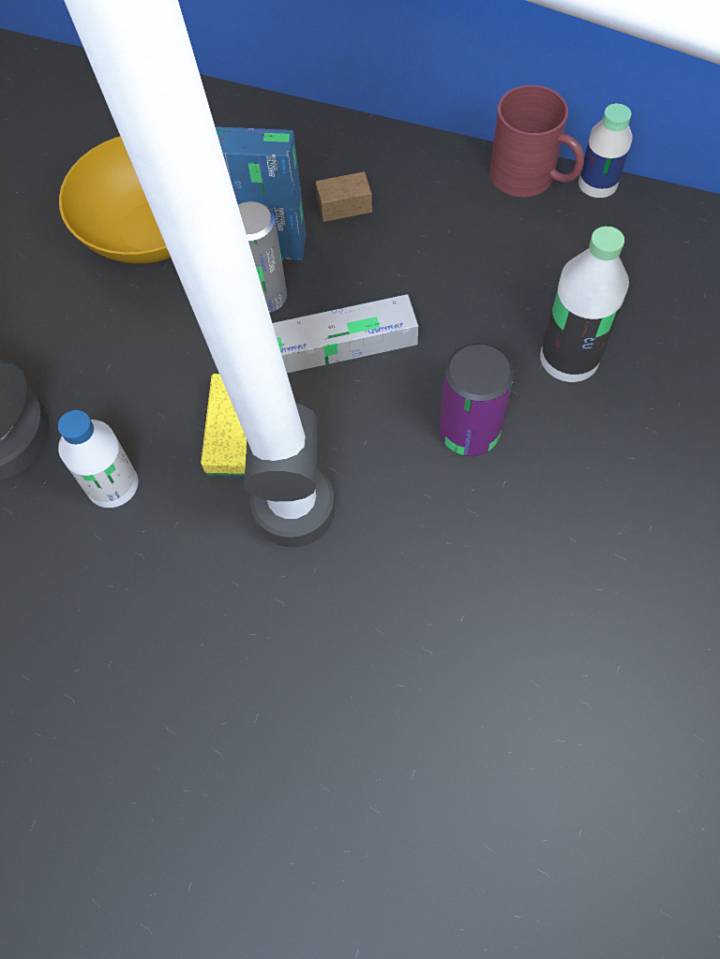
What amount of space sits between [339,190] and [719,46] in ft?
2.432

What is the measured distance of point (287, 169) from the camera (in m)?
0.949

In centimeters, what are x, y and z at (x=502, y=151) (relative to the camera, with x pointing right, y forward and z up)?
(17.1, 107.0, 39.2)

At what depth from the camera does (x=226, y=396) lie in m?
0.968

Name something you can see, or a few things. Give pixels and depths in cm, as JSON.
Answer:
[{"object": "bottle", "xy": [97, 460], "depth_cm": 86.2}]

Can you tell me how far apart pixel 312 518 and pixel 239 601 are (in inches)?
4.36

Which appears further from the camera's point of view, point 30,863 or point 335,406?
point 335,406

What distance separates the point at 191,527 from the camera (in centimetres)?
93.2

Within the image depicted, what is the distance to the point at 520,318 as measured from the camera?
103.6 cm

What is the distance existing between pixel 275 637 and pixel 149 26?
23.38 inches

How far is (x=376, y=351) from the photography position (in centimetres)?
101.6

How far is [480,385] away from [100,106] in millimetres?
714

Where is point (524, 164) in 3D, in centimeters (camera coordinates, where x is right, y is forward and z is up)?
(19.6, 106.8, 37.6)

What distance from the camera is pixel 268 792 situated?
815 millimetres

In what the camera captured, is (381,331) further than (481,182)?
No

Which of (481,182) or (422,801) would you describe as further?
(481,182)

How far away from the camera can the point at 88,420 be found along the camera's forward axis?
841 millimetres

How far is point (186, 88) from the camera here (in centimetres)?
44.4
